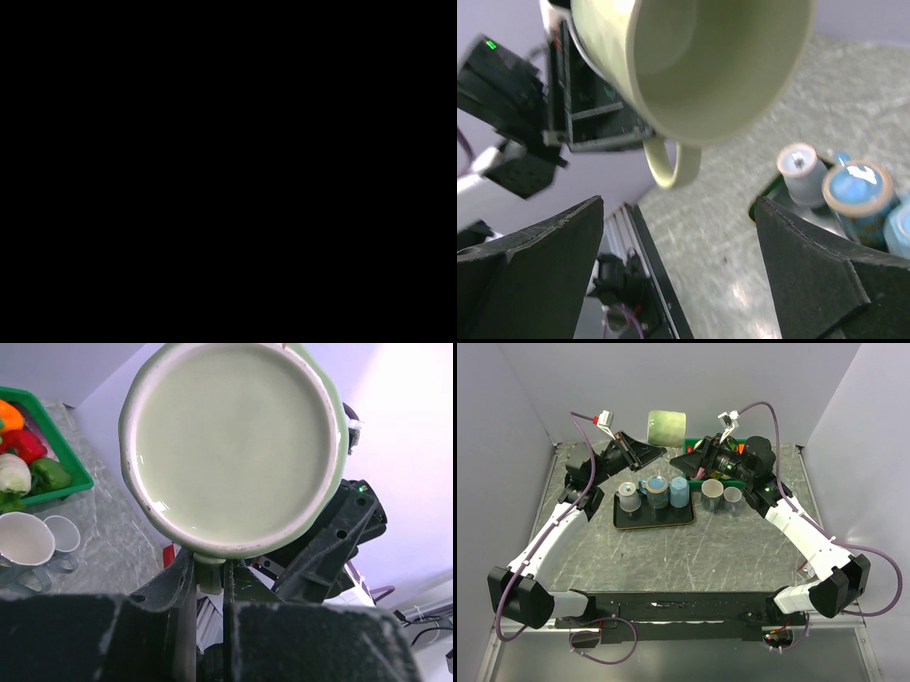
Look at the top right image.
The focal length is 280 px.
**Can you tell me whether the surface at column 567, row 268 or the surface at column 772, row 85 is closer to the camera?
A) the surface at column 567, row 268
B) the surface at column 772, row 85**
A

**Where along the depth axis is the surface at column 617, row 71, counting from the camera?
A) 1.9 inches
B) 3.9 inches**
B

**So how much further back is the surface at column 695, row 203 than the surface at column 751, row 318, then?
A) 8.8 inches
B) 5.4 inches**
A

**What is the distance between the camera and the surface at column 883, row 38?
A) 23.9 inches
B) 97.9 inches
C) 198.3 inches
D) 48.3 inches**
A

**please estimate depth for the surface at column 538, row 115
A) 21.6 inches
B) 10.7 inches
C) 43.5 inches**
B

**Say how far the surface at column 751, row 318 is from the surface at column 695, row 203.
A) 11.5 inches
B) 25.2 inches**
A

